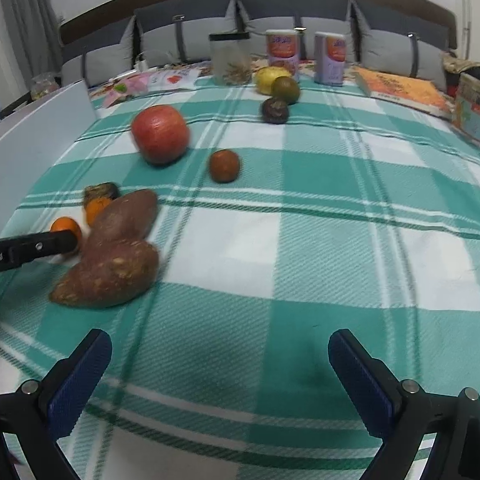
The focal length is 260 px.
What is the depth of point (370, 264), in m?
0.158
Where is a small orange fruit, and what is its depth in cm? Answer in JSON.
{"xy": [94, 206], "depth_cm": 19.5}
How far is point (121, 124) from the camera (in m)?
0.382
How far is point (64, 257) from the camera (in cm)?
20.3
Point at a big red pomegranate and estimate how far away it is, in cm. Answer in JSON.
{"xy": [159, 130], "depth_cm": 22.5}
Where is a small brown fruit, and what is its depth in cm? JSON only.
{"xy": [224, 162], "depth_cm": 21.5}
